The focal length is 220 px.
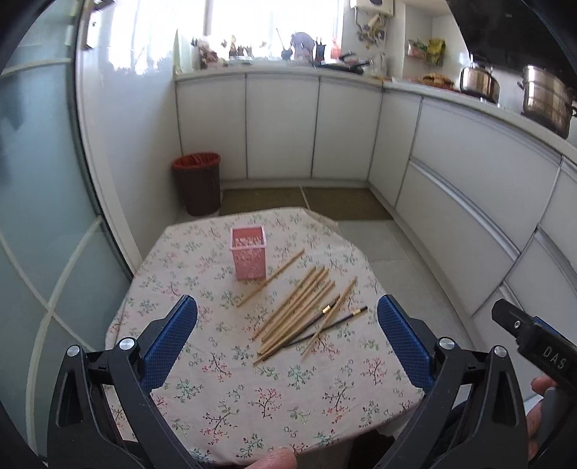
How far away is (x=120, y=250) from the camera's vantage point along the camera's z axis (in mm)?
474

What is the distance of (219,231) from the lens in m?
0.720

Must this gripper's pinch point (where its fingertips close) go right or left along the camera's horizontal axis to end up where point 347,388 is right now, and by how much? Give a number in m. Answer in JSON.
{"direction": "right", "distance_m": 0.110}

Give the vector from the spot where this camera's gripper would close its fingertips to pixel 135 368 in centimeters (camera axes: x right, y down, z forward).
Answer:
(-5.6, 1.3, -7.5)

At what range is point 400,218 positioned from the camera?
105.4cm

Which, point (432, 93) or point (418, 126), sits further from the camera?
point (418, 126)

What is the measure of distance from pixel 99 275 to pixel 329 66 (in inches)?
64.11

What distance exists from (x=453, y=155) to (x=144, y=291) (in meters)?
1.121

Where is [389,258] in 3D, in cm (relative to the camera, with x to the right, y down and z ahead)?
(53.9, 11.7, 110.9)

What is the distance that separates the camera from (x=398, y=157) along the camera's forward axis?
1028 millimetres

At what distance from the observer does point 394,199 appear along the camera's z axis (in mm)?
1098

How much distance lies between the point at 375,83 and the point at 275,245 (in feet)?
3.820

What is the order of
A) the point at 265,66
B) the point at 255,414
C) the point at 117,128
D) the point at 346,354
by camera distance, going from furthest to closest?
1. the point at 265,66
2. the point at 117,128
3. the point at 346,354
4. the point at 255,414

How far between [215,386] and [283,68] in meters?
1.353

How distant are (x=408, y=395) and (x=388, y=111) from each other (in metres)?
1.327

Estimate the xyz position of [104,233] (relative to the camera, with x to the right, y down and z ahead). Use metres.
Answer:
(-0.442, -0.007, 0.398)

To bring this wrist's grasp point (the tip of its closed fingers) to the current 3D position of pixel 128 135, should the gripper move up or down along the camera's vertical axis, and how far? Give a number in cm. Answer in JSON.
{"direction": "up", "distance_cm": 40.5}

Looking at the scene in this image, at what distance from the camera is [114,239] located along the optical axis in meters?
0.445

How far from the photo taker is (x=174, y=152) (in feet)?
3.600

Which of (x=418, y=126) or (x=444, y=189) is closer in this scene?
(x=444, y=189)

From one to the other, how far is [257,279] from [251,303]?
0.078 meters

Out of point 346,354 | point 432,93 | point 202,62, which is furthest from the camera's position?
point 202,62

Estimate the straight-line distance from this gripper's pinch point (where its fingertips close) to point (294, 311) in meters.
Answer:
0.383

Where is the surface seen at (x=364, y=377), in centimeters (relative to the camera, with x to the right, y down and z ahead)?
(14.7, 27.7, 35.5)

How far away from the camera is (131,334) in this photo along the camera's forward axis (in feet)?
1.178

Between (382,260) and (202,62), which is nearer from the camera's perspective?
(382,260)

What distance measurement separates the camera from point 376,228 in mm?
1309
